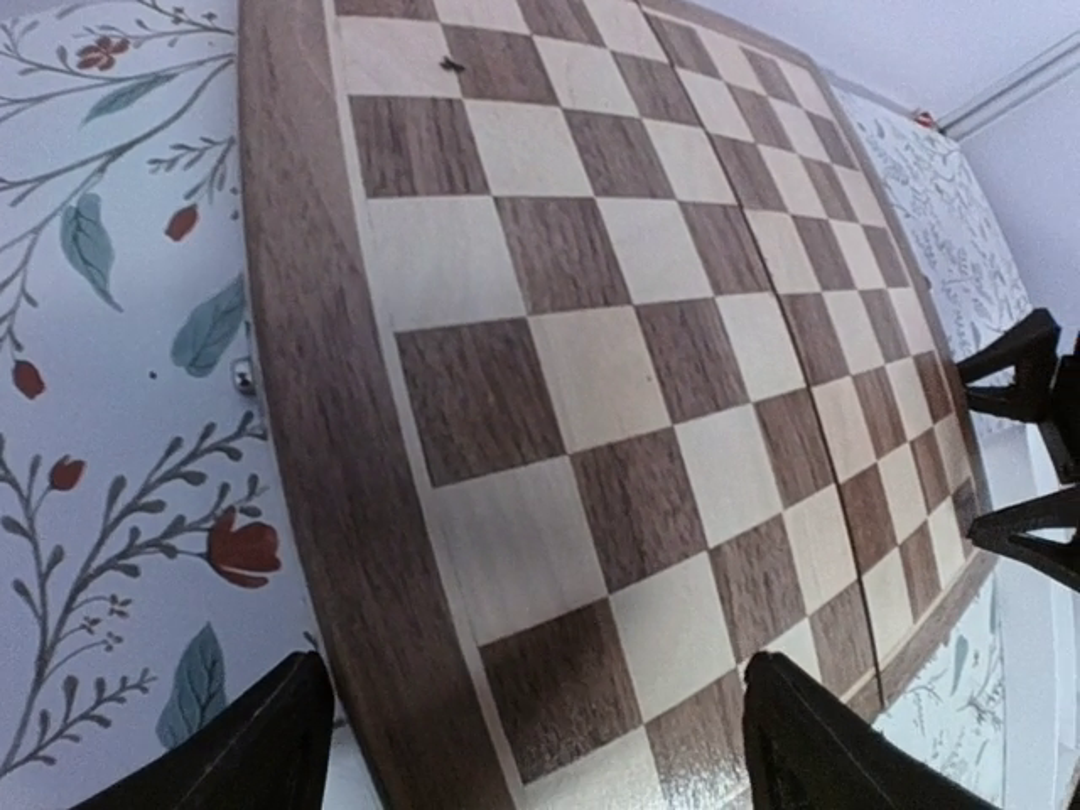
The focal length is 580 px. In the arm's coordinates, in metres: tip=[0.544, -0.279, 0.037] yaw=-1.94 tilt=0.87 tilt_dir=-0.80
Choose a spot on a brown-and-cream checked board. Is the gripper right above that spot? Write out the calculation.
Brown-and-cream checked board: pixel (684, 439)
Spot straight below the gripper: (520, 682)
Offset right in the picture ≈ 0.042 m
Offset up in the picture ≈ 0.053 m
Picture right, in the arm's axes = (cos(yaw), sin(yaw)) = (cos(-1.94), sin(-1.94)) = (-0.361, -0.933)
Picture up, in the arm's axes = (-sin(yaw), cos(yaw)) = (0.933, -0.361)
Move = offset right * picture right + offset up * picture up = 0.042 * (-0.361, -0.933) + 0.053 * (0.933, -0.361) = (0.034, -0.058) m
Goal = tip + move = (0.544, -0.279) + (0.034, -0.058) = (0.578, -0.337) m
Distance to move = sqrt(0.034^2 + (-0.058)^2) = 0.067 m
Lined up (within 0.02 m)? 0.067 >= 0.02, so no
